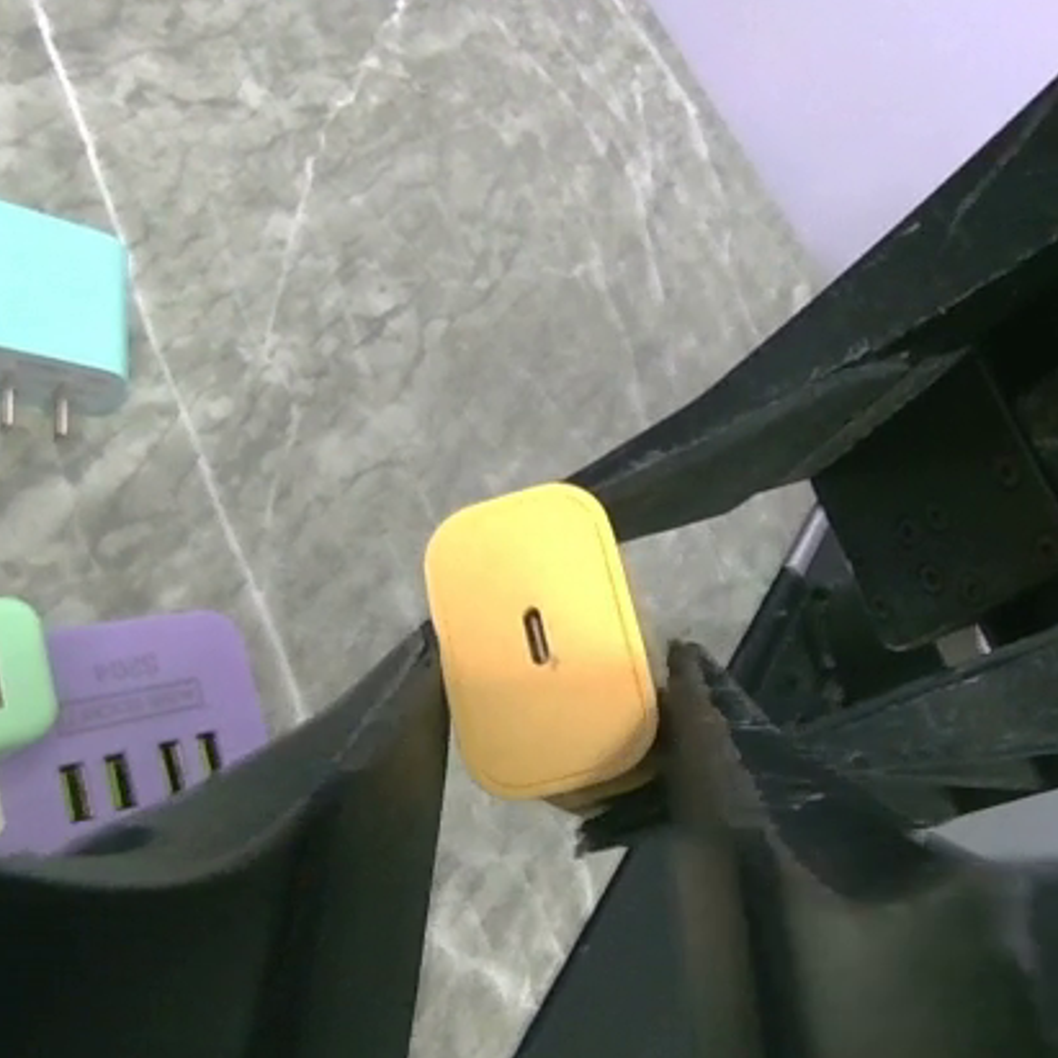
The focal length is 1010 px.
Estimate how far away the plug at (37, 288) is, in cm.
25.7
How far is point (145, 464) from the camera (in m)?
0.284
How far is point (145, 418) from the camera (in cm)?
28.8
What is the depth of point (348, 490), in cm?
33.1
